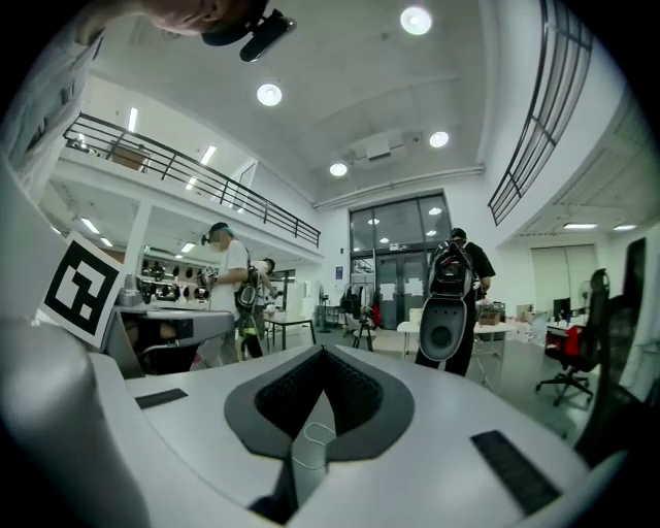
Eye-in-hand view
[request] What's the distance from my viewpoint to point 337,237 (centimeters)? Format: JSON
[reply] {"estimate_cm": 559.4}
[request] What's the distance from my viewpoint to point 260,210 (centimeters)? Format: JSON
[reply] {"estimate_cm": 372.0}
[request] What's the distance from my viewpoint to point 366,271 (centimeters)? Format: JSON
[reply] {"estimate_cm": 509.2}
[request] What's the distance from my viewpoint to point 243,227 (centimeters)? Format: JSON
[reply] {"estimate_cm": 326.2}
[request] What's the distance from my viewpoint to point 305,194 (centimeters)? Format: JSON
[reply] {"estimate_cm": 542.9}
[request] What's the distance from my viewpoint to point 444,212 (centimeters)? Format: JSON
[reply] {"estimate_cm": 415.7}
